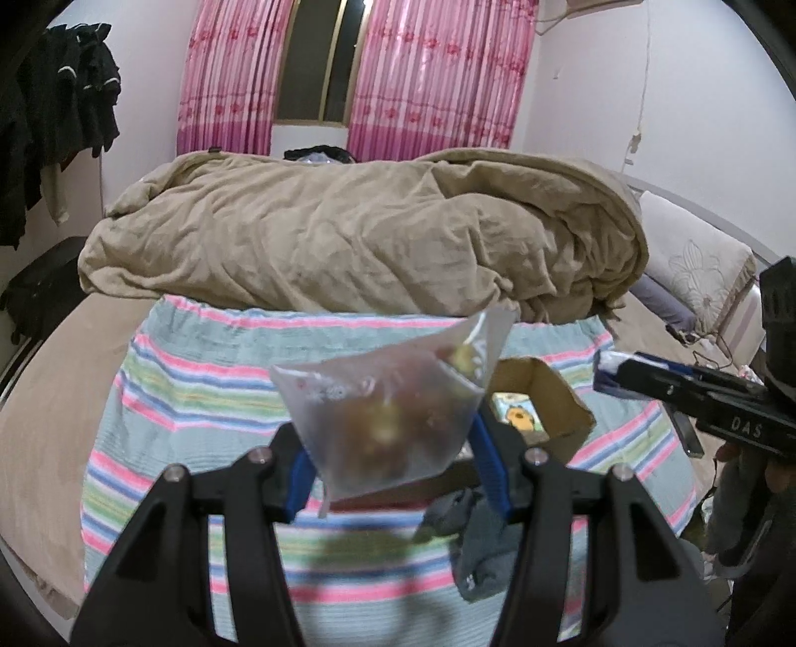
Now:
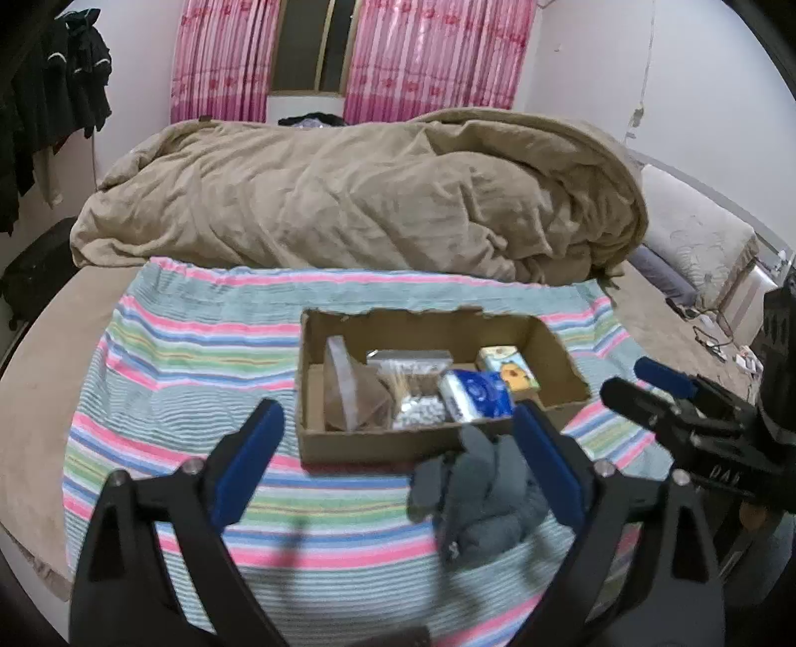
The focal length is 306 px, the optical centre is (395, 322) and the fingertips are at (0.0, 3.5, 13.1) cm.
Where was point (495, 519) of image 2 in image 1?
[509, 554]
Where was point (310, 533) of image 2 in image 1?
[329, 571]
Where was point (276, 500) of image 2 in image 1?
[299, 541]
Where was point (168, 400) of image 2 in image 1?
[188, 441]
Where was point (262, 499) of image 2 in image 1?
[287, 540]
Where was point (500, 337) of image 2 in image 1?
[507, 380]
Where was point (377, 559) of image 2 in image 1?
[395, 592]
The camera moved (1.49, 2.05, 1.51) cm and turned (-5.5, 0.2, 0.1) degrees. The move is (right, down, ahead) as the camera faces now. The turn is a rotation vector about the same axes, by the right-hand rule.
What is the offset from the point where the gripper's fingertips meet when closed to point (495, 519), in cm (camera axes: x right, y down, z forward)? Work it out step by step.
In image 1: (509, 554)
Lens distortion: too large to triangulate
Depth ≈ 16.5 cm
Right of the camera ≈ 6.7 cm
Down from the camera ≈ 13.2 cm
From the fingertips = (right, down, depth) − fingertips = (6.7, 13.2, 16.5) − (0.0, 3.5, 13.1) = (6.7, 9.7, 3.4) cm
Between the fingers? no
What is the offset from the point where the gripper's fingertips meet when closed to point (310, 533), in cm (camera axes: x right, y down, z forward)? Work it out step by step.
In image 1: (329, 571)
Lens distortion: too large to triangulate
Depth ≈ 17.6 cm
Right of the camera ≈ -6.2 cm
Down from the camera ≈ 15.3 cm
From the fingertips = (right, down, depth) − fingertips = (-6.2, 15.3, 17.6) − (0.0, 3.5, 13.1) = (-6.2, 11.8, 4.5) cm
Between the fingers? no
